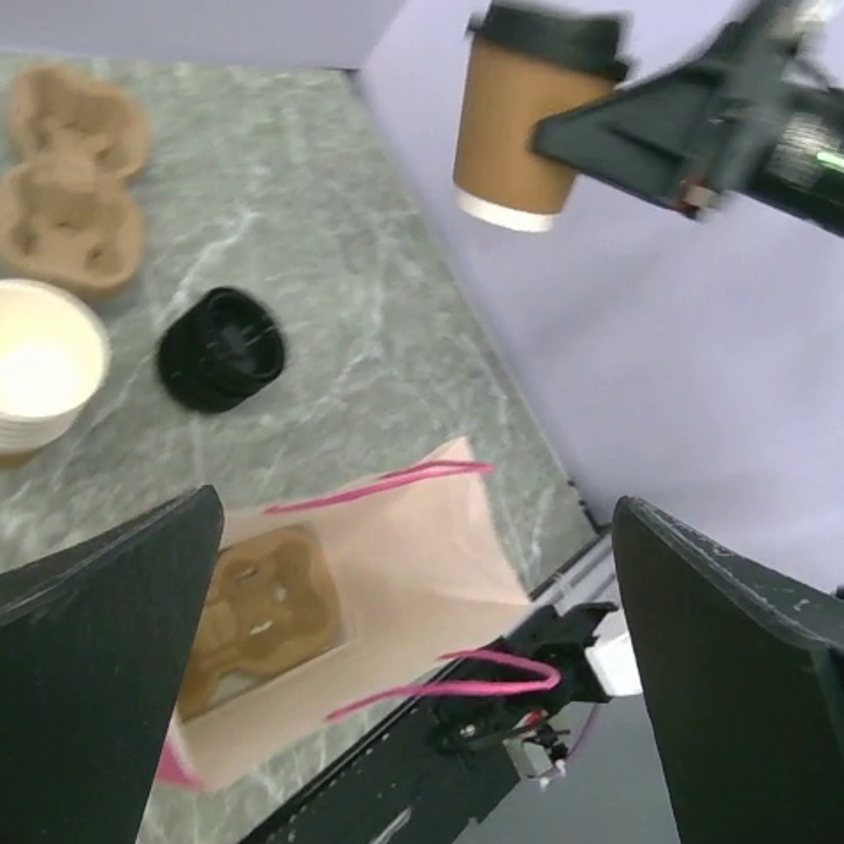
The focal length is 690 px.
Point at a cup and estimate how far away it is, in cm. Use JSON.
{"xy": [18, 352], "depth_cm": 39.9}
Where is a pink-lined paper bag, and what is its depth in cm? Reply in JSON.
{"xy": [426, 579], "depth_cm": 47.5}
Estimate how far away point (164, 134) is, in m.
0.707
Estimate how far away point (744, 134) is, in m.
0.331
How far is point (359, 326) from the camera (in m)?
0.773
